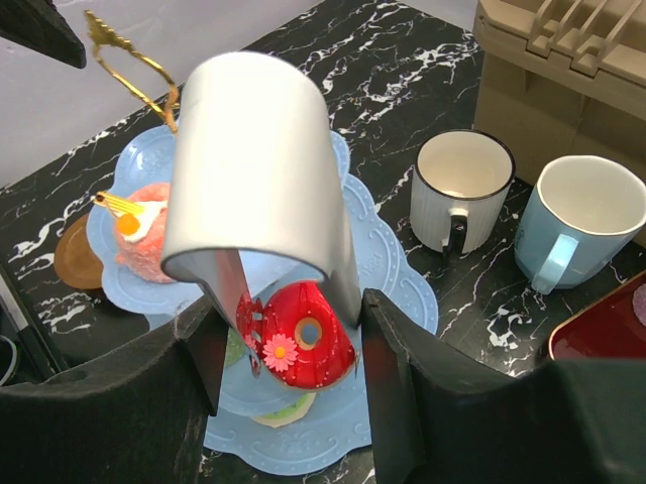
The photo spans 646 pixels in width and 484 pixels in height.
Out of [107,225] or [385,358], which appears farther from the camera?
[107,225]

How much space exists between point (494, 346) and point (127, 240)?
326 mm

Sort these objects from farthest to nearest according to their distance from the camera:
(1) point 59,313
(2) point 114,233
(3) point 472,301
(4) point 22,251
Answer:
(4) point 22,251 → (1) point 59,313 → (3) point 472,301 → (2) point 114,233

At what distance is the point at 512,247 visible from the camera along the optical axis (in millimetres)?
454

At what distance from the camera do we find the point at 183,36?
0.685m

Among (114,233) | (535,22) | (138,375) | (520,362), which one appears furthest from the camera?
(520,362)

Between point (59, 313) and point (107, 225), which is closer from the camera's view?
point (107, 225)

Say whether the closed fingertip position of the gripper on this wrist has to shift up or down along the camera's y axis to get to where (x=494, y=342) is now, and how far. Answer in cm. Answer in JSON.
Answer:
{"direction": "down", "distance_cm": 7.3}

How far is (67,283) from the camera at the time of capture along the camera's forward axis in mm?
439

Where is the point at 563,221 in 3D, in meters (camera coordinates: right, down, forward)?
(0.183, -0.016, 0.333)

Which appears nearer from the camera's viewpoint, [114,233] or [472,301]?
[114,233]

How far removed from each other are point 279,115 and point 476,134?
1.212ft

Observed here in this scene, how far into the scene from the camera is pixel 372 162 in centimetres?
54.1

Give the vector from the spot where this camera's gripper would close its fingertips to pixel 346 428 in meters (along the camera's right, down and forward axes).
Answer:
(0.029, 0.135, 0.211)

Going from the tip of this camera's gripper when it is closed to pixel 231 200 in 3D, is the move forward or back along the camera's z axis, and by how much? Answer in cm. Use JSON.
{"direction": "back", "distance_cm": 6.6}

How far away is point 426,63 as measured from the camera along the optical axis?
642 mm

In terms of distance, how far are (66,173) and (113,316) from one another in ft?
0.822

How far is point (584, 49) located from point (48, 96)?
0.641 m

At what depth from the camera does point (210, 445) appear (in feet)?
0.275

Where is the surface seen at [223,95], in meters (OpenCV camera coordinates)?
(-0.021, -0.031, 0.092)

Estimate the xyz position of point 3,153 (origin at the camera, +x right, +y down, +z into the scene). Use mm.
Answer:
(-447, -124, 602)

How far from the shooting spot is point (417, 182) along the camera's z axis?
0.404 m

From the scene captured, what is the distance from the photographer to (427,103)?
591 millimetres

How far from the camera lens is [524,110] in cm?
42.6

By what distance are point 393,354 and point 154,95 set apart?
726mm

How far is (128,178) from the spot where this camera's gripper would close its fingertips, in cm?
17.1
